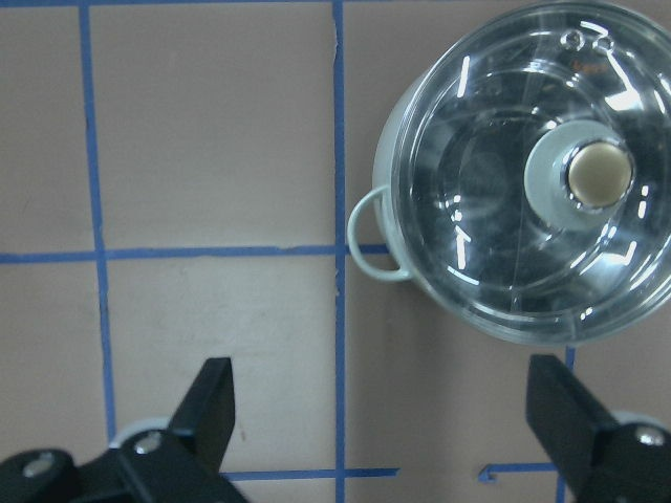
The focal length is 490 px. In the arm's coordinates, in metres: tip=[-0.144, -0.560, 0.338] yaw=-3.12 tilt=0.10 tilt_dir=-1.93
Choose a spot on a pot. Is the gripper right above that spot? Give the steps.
Pot: at (577, 100)
Going straight down, the gripper lands at: (355, 268)
Offset right in the image ≈ 0.180 m
Offset up in the image ≈ 0.127 m
Image right, in the arm's axes = (cos(yaw), sin(yaw)) = (cos(-3.12), sin(-3.12)) = (-1.000, -0.022)
Image up, in the arm's axes = (-sin(yaw), cos(yaw)) = (0.022, -1.000)
Move = offset right × image right + offset up × image up = 0.180 × (-1.000, -0.022) + 0.127 × (0.022, -1.000) = (-0.177, -0.131) m
Goal = tip + move = (-0.144, -0.560) + (-0.177, -0.131) = (-0.321, -0.691) m
Distance to move = √((-0.177)² + (-0.131)²) = 0.220 m
Lined up (within 0.02 m)? 0.220 ≥ 0.02, so no
